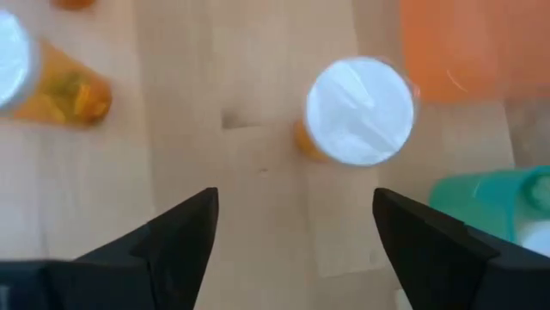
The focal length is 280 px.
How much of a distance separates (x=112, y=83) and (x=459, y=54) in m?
0.224

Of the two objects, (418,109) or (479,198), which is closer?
(479,198)

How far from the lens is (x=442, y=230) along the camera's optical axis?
72mm

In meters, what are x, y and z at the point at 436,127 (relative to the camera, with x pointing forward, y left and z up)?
(0.181, -0.106, 0.018)

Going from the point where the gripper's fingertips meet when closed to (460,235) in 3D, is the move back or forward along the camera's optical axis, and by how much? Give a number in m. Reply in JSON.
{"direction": "back", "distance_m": 0.041}

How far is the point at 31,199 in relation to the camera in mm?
160

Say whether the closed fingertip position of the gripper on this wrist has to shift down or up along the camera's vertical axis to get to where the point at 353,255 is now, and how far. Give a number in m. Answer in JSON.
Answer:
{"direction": "down", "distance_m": 0.043}

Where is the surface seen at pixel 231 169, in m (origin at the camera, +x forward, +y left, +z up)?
(0.169, 0.025, -0.008)

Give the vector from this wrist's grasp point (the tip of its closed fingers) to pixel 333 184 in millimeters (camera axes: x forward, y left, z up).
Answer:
(64, -26, 0)

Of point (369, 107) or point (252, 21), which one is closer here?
point (369, 107)

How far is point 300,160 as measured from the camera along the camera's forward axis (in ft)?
0.566

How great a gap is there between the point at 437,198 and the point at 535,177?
53 mm

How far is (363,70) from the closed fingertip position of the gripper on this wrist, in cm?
6.0

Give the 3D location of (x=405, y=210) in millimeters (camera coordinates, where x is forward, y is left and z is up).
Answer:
(86, -41, -17)

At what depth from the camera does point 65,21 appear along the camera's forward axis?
0.169 meters

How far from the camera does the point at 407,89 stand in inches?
4.54

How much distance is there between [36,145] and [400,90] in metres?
0.199

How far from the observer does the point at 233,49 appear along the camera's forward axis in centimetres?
17.4

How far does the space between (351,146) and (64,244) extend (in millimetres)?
168

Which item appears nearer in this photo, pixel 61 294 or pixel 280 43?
pixel 61 294

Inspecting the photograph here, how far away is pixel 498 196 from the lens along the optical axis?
0.125 m

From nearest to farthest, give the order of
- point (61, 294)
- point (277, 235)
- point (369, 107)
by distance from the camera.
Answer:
point (61, 294)
point (369, 107)
point (277, 235)

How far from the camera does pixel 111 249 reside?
0.061 meters

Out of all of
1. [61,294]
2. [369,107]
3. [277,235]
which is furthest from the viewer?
[277,235]

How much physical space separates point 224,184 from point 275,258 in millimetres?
54

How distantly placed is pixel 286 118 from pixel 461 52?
0.127 meters

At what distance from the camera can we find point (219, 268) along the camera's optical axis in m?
0.165
